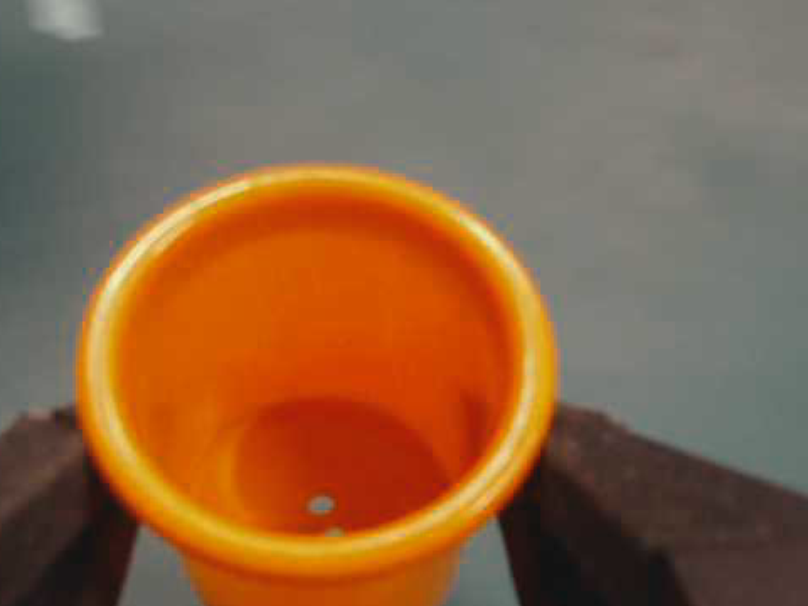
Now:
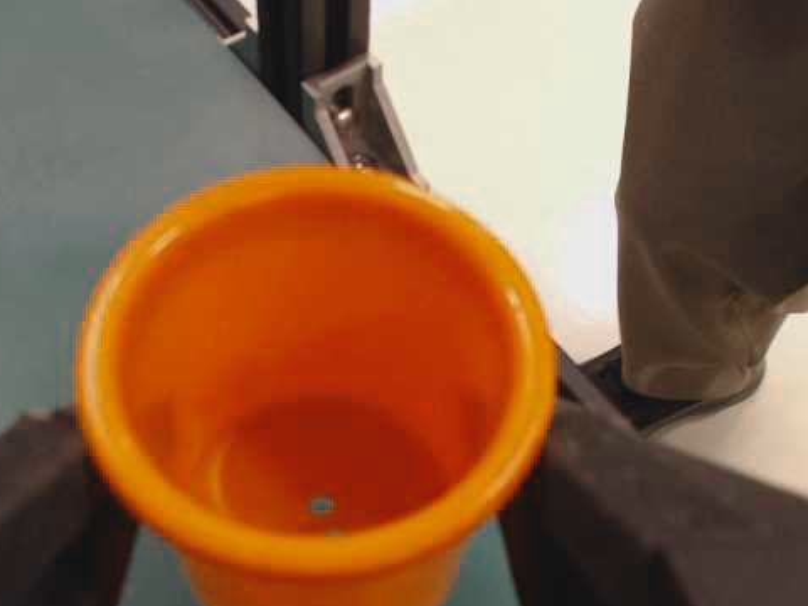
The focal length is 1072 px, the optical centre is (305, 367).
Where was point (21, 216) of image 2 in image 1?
[742, 132]
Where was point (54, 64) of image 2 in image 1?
[762, 4]
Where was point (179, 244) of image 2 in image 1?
moved
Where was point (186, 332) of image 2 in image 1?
moved
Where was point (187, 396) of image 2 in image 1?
moved
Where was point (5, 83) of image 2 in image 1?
[713, 13]
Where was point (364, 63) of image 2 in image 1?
out of view
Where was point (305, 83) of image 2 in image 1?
out of view
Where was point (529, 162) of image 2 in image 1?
out of view
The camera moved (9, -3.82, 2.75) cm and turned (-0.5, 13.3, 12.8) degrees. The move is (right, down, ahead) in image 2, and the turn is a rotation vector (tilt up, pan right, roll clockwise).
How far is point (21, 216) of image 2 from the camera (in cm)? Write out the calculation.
Same point in image 1: (742, 132)
Lens distortion: small
With the camera's turn undone = (742, 132) rotated by (0.5, -13.3, -12.8) degrees = (416, 77)
Disparity in x = 416 - 21 = 395 px
Pixels from centre = 416 - 305 = 111 px
Depth = (focal length * move right - pixels from centre * move ahead) / disparity = (1072 * 9 - 111 * 2.75) / 395 = (9648 - 305.25) / 395 = 9342.75 / 395 = 23.7 cm
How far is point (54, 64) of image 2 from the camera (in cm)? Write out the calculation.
Same point in image 1: (762, 4)
Lens distortion: small
With the camera's turn undone = (762, 4) rotated by (0.5, -13.3, -12.8) degrees = (408, -45)
Disparity in x = 408 - 54 = 354 px
Pixels from centre = 408 - 305 = 103 px
Depth = (focal length * move right - pixels from centre * move ahead) / disparity = (1072 * 9 - 103 * 2.75) / 354 = (9648 - 283.25) / 354 = 9364.75 / 354 = 26.5 cm
